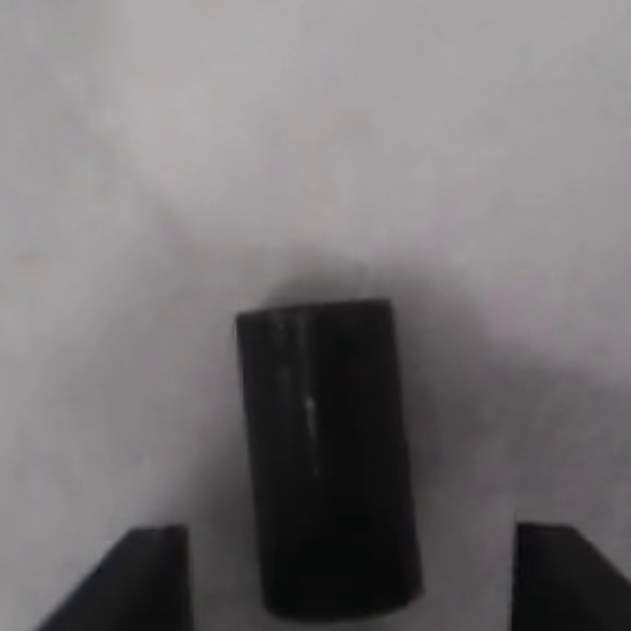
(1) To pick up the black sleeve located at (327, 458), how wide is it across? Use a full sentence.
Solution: Edge to edge, the black sleeve located at (327, 458) spans 1.7 centimeters.
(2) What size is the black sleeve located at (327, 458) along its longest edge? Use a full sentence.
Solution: The estimated length of the black sleeve located at (327, 458) is 3.2 centimeters.
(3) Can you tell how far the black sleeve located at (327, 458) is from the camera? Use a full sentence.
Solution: From where the picture was taken, the black sleeve located at (327, 458) is about 11.1 centimeters away.
